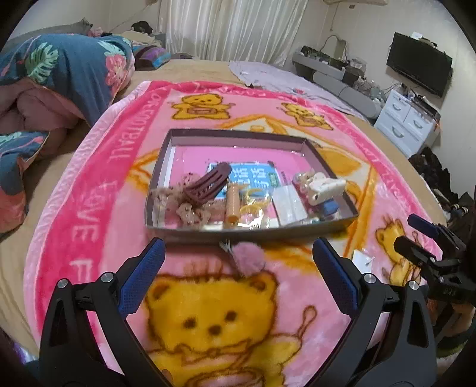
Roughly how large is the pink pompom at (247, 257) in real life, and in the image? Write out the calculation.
Real size ≈ 3.4 cm
Edge pixels: (235, 263), (264, 251)
Size in the image = √((264 - 235)² + (263 - 251)²) = 31 px
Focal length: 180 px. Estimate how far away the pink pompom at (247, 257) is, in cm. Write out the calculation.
Distance from the camera = focal length × real size / size in the image = 180 × 3.4 / 31 = 19.7 cm
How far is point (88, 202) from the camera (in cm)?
22.1
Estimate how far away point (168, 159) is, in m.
0.312
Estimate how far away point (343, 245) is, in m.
0.241
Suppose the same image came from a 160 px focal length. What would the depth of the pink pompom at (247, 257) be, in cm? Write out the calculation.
Distance from the camera = focal length × real size / size in the image = 160 × 3.4 / 31 = 17.5 cm
